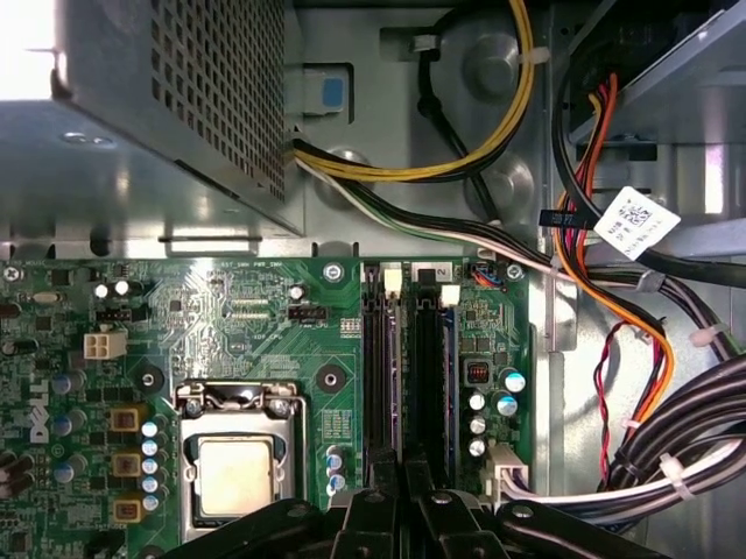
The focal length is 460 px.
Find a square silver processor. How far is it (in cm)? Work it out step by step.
Position in the image: (234, 483)
Endpoints: (197, 476), (273, 476)
Size in pixels = 273 − 197 = 76 px
Actual size ≈ 3.0 cm
Distance from the camera = focal length × actual size / size in pixels = 460 × 3.0 / 76 = 18.2 cm
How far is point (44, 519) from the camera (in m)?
0.189
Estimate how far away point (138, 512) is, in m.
0.181
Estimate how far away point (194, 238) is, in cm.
19.2
